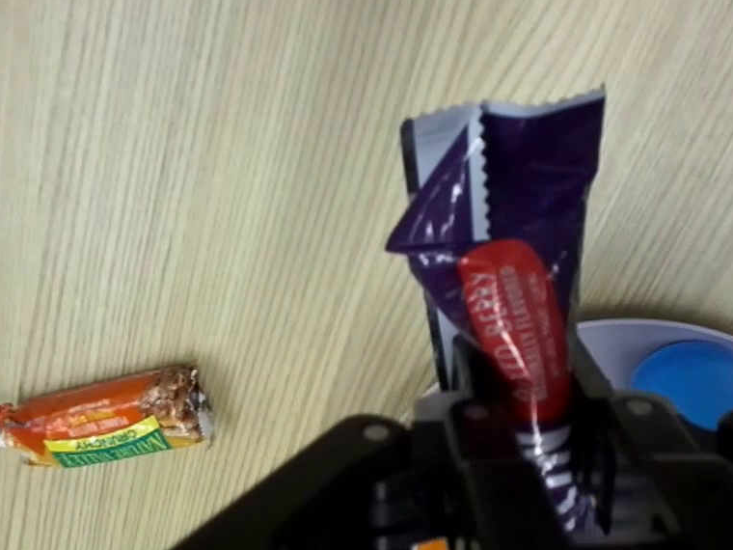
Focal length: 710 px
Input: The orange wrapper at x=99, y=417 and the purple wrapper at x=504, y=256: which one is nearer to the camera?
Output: purple wrapper
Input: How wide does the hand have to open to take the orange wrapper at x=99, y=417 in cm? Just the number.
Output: 4.4
